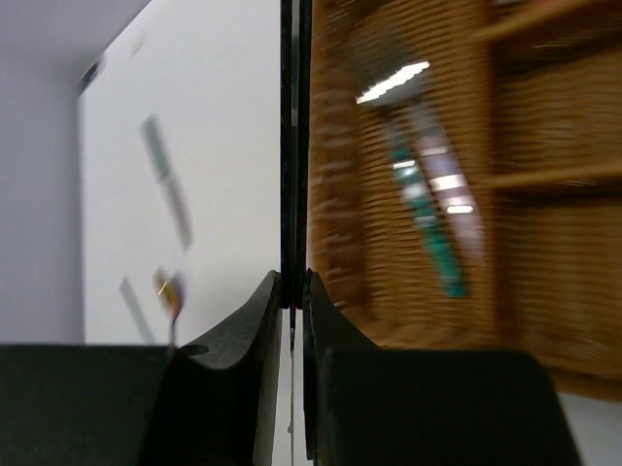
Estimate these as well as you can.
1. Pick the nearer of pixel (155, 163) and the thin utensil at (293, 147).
The thin utensil at (293, 147)
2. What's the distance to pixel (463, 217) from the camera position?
25.9 cm
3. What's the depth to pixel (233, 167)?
44.9 cm
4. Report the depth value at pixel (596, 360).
19.2 cm
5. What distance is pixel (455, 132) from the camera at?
27.1 cm
